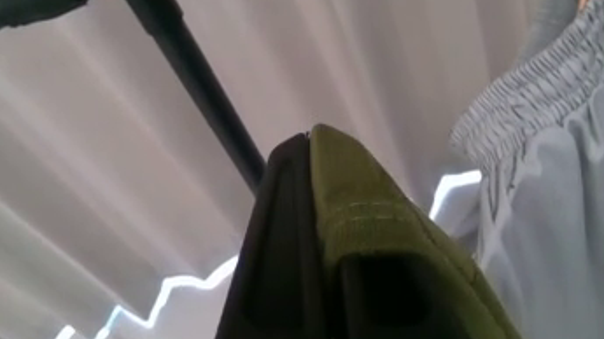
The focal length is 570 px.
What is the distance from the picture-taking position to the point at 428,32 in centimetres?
112.1

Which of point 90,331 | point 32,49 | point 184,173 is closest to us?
point 32,49

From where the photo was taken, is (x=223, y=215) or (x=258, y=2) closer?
(x=258, y=2)

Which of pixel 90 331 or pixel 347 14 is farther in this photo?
pixel 90 331

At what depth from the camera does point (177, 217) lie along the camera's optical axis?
1.363 m

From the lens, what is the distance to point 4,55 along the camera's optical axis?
973 millimetres

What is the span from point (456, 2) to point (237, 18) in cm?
41.0

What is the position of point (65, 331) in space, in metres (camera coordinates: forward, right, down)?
(1.548, -0.663, 0.455)

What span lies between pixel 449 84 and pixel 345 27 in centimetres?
29.5

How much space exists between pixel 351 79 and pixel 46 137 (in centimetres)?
62.8

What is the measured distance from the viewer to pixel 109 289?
4.807 ft

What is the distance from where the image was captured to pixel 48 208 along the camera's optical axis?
1.241 metres

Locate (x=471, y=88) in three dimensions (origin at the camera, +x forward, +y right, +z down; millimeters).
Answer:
(1224, 355, -172)

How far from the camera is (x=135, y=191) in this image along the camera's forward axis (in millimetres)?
1274

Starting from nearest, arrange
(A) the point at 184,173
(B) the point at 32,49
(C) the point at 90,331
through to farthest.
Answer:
1. (B) the point at 32,49
2. (A) the point at 184,173
3. (C) the point at 90,331

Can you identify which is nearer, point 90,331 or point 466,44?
point 466,44

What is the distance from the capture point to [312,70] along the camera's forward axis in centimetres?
114.3

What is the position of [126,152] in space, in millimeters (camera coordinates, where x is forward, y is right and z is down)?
(1195, -376, -35)

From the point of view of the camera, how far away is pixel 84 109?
1.099 metres

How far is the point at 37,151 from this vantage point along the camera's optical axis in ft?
3.727

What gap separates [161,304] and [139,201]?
0.396m

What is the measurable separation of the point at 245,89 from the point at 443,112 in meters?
0.450

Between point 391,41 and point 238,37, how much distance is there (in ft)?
0.973
